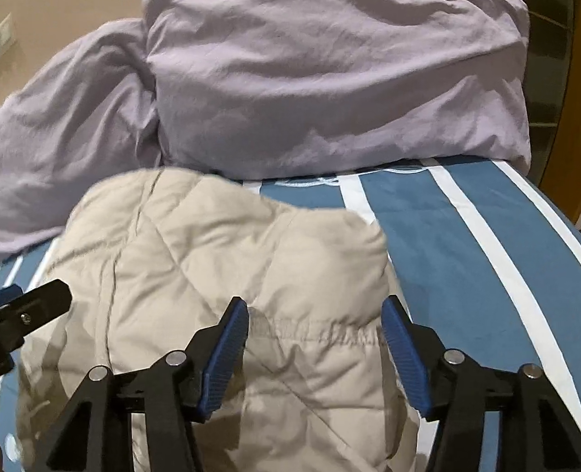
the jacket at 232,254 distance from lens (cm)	14.8
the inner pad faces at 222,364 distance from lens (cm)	8.2
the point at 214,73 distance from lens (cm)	29.0
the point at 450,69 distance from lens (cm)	29.7
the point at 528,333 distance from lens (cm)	16.6
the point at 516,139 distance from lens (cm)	34.6
